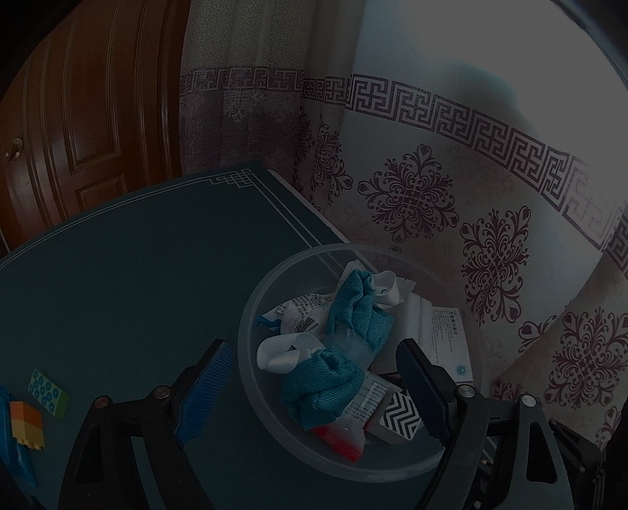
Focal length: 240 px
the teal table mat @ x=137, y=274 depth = 22.4cm.
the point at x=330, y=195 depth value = 33.3cm.
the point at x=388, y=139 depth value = 24.1cm.
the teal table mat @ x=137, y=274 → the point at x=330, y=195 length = 27.7cm.
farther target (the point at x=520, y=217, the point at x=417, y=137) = The point at x=417, y=137.
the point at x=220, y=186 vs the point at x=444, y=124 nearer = The point at x=444, y=124.
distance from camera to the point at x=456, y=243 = 27.1cm.
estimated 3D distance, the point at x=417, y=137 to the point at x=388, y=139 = 3.6cm.
